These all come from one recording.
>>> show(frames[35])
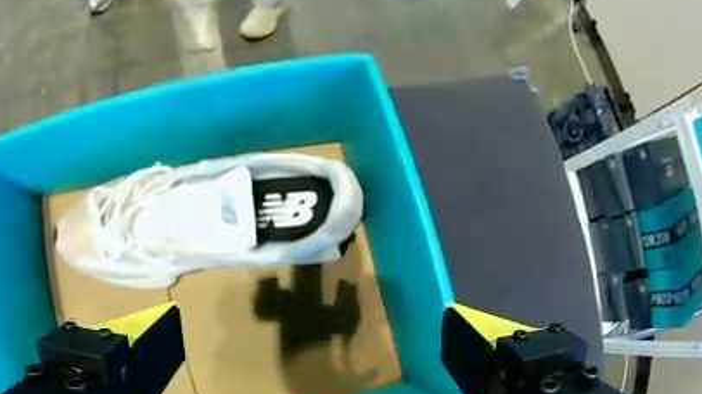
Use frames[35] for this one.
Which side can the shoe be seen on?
left
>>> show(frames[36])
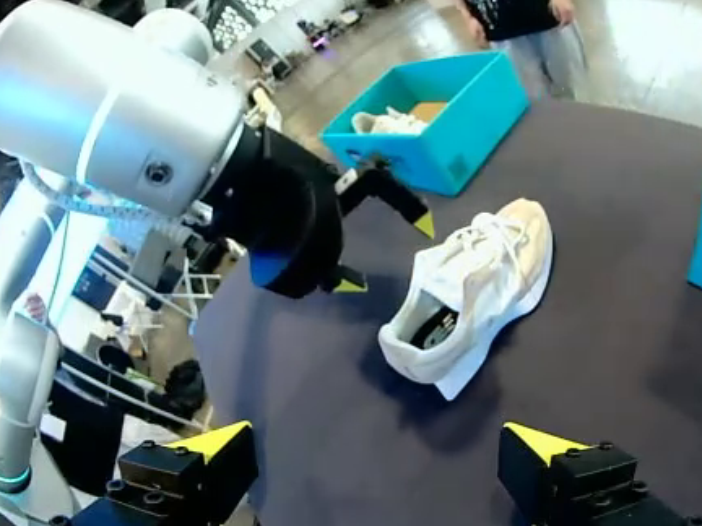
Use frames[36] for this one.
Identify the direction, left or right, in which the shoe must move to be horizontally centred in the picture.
left
